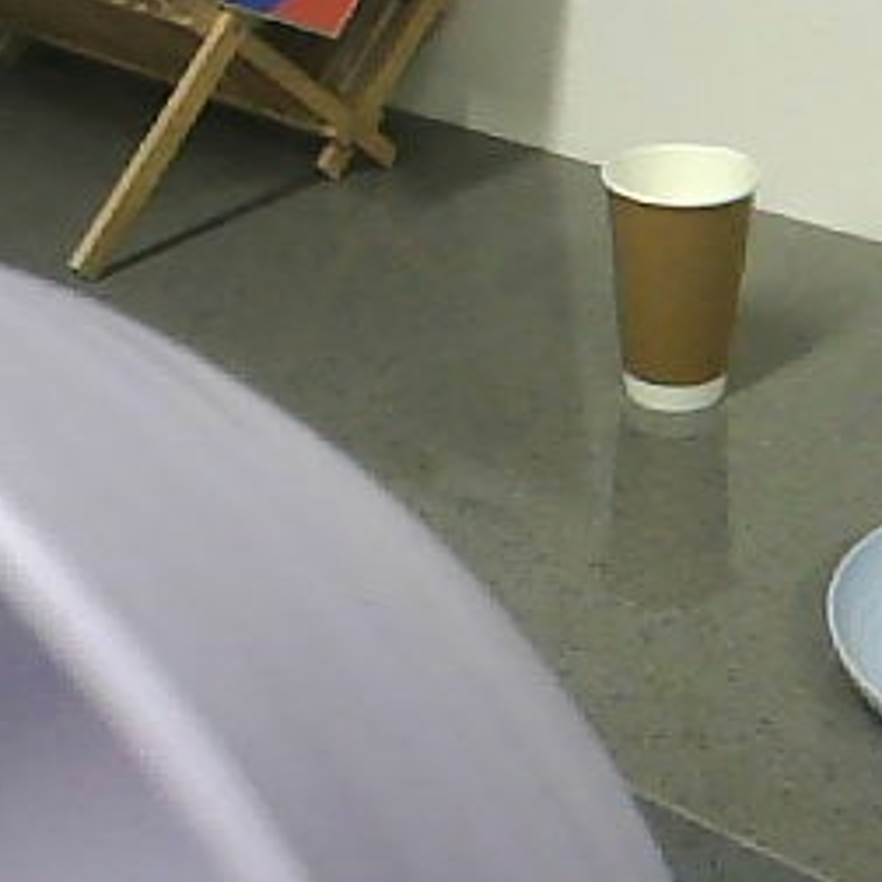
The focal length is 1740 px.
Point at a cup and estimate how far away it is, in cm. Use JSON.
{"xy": [677, 194], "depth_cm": 98.4}
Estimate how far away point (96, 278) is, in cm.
111.2
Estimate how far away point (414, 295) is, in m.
1.111
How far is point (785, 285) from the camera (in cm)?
114.5
